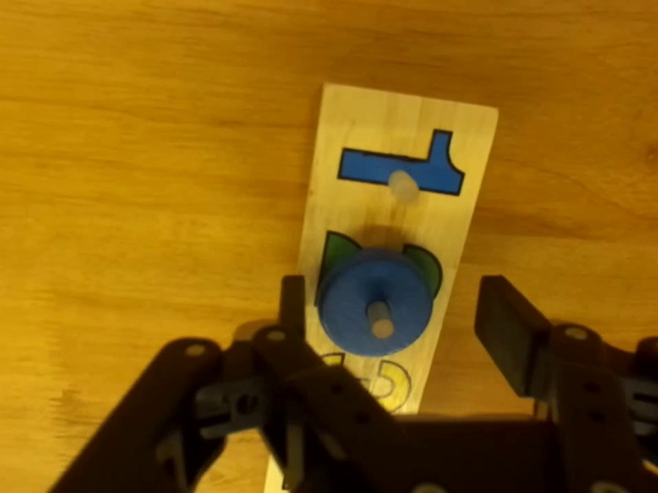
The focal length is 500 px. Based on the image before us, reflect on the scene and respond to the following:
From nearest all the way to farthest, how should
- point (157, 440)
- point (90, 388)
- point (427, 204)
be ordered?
1. point (157, 440)
2. point (427, 204)
3. point (90, 388)

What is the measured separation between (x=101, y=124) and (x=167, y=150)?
0.022 m

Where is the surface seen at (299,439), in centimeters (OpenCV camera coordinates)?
(-0.6, 3.9, 10.0)

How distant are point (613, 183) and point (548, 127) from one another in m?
0.031

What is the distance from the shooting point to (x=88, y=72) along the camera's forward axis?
0.152 meters

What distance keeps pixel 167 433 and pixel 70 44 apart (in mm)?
123

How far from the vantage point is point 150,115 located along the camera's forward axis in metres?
0.158

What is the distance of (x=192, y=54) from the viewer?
15.2 centimetres

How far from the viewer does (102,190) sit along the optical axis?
166mm

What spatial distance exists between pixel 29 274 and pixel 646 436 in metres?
0.192

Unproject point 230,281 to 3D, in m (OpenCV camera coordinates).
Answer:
(-0.036, 0.013, 0.181)

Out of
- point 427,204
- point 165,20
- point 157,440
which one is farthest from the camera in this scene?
point 427,204

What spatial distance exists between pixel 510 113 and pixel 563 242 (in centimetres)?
5.1

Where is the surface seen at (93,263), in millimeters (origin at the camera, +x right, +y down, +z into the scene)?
(-84, 6, 175)

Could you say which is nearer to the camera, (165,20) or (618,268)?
(165,20)

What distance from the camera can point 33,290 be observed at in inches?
7.01

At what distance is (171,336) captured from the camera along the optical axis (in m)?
0.188

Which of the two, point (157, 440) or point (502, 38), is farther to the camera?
point (502, 38)

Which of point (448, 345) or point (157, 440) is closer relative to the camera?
point (157, 440)

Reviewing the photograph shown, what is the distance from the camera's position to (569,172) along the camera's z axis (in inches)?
6.77

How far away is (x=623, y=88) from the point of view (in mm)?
163

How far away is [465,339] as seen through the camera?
19.5 centimetres
